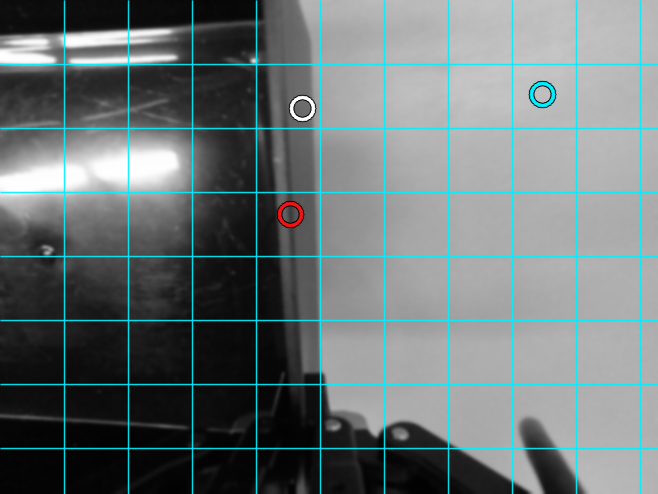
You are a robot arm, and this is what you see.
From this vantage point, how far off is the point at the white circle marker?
The point at the white circle marker appears at a camera distance of 13 centimeters.

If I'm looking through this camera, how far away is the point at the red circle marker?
The point at the red circle marker appears at a camera distance of 12 centimeters.

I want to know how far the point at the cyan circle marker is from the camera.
The distance between the lens and the point at the cyan circle marker is 31 centimeters.

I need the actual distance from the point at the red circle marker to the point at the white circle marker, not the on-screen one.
As the crow flies, the point at the red circle marker to the point at the white circle marker is 4 centimeters.

